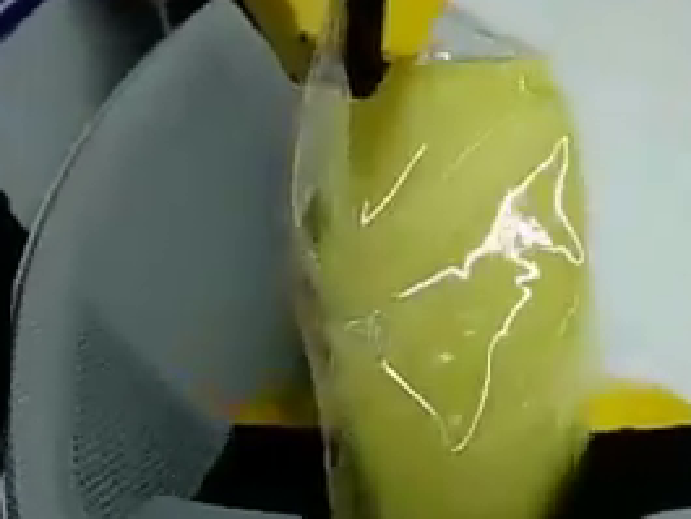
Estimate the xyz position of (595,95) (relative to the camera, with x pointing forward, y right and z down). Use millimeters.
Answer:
(445, 225, -145)

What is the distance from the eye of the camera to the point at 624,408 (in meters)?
0.083

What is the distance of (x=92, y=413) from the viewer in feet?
0.841

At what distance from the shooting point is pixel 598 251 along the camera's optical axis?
342mm

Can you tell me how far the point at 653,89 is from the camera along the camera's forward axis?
428mm

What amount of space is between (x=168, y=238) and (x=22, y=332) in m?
0.128

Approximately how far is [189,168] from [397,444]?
1.083ft

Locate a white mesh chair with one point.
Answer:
(131, 301)

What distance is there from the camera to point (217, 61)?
409 millimetres

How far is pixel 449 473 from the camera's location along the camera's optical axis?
2.90 inches

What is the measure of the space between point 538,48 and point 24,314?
518 millimetres

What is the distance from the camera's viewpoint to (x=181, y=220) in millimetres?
356

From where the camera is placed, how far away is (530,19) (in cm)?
56.1

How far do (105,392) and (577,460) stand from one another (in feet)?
0.831

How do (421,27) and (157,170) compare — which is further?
(157,170)

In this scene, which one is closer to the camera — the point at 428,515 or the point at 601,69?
the point at 428,515

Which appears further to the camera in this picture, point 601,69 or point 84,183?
point 601,69

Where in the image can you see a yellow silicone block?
[434,301]

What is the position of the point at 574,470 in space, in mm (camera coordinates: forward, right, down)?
(78, 34, 35)
